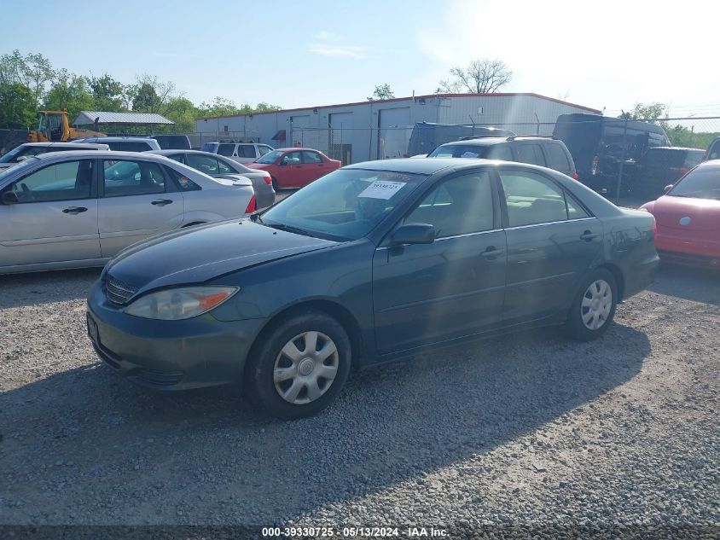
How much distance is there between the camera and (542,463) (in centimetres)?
343

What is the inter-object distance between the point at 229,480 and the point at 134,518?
50 centimetres

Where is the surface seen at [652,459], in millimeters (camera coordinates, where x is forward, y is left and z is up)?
(3503, -1669, -1082)

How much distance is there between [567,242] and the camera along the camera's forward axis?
5.06 metres

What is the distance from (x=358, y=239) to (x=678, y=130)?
35738mm

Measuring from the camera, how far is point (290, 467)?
130 inches

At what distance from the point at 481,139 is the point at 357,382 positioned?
8128mm

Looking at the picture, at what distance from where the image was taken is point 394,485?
3156 millimetres

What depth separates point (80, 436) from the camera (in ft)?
11.7

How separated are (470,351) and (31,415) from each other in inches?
130

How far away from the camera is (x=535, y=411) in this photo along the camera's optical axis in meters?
4.08

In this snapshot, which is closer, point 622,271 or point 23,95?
point 622,271

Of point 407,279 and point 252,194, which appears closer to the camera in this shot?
point 407,279

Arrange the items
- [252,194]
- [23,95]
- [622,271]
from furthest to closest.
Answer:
[23,95] > [252,194] > [622,271]

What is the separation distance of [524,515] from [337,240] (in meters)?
2.03

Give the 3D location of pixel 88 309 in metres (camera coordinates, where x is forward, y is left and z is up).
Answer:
(4.11, 1.82, -0.26)

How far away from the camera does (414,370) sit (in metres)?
4.74

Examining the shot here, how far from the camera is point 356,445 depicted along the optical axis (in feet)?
11.7

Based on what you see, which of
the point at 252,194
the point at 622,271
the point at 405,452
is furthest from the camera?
the point at 252,194

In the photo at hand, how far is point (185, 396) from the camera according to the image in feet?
11.9

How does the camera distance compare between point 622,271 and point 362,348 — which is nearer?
point 362,348

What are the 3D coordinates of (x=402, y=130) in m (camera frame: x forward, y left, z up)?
(28.86, -1.99, 6.55)

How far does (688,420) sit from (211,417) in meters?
3.09
